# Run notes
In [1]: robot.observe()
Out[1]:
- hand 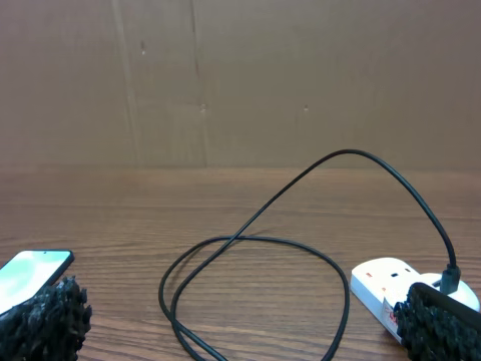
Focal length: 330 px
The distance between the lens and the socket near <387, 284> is 31 centimetres.
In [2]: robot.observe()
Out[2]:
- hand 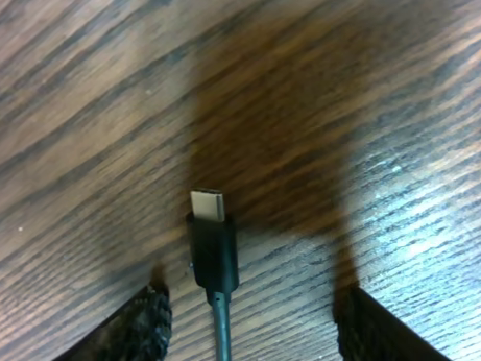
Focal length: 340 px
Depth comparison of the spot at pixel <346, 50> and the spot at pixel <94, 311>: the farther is the spot at pixel <94, 311>.
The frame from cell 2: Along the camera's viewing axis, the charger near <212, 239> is 9 centimetres out.
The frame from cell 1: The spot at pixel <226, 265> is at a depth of 39 centimetres.
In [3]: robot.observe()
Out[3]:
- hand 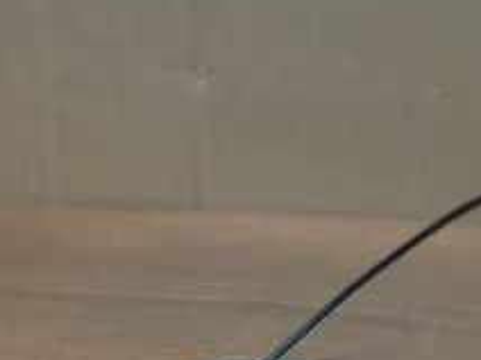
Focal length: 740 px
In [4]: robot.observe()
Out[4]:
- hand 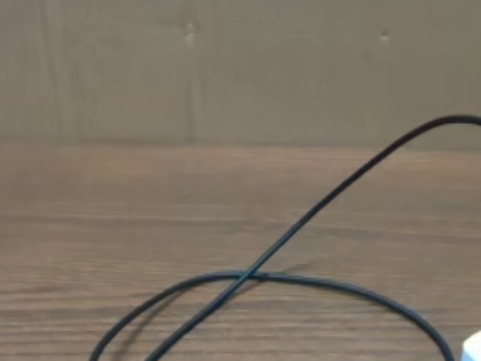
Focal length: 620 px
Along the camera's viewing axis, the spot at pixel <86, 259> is 47 centimetres out.
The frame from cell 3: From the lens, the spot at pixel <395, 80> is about 59 centimetres away.
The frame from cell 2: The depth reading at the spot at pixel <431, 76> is 7 centimetres.
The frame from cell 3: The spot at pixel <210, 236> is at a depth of 61 centimetres.
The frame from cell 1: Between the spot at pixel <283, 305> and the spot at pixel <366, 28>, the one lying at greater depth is the spot at pixel <366, 28>.
